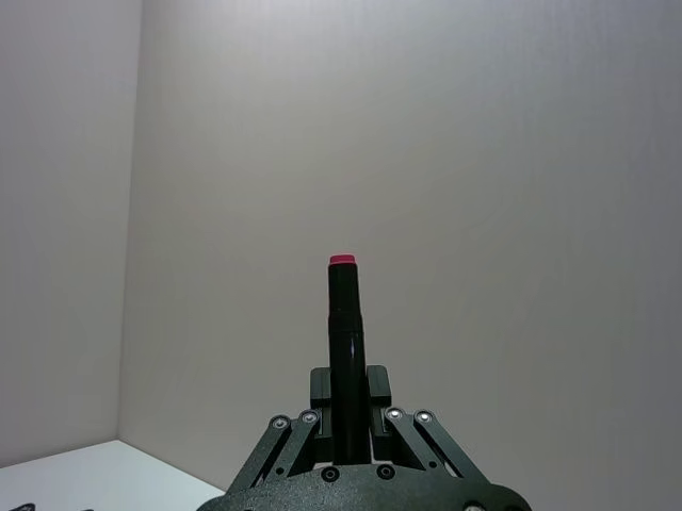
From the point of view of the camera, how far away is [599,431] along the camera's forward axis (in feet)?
1.073

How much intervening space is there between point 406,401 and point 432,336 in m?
0.074

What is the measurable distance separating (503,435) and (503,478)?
37 mm

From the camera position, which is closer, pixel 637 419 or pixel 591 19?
pixel 637 419

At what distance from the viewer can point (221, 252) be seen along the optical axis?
0.644 m

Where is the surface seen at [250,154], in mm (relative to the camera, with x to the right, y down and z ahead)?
(-130, -150, 620)

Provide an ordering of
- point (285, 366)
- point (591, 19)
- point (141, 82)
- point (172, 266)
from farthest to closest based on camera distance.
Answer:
point (141, 82)
point (172, 266)
point (285, 366)
point (591, 19)

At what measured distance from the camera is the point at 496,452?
37.3cm

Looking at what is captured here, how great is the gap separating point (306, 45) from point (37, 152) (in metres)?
0.507

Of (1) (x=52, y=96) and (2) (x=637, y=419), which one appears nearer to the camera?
(2) (x=637, y=419)

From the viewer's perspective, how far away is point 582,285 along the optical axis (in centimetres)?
34.3

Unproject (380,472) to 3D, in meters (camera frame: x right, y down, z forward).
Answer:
(0.010, 0.050, 0.096)

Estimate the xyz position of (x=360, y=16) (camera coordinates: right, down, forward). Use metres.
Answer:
(0.027, -0.295, 0.512)

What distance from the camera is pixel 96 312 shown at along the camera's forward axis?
786mm

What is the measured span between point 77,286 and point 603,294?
811 mm

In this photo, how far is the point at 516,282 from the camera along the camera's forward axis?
376 millimetres

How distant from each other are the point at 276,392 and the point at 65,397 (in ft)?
1.493

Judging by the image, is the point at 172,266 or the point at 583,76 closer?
the point at 583,76

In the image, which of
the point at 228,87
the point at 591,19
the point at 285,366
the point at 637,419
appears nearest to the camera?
the point at 637,419

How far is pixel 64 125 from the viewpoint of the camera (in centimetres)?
74.8

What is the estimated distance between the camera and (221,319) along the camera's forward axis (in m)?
0.631

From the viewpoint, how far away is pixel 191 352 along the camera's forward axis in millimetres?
671

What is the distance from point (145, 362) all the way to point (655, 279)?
76.1cm
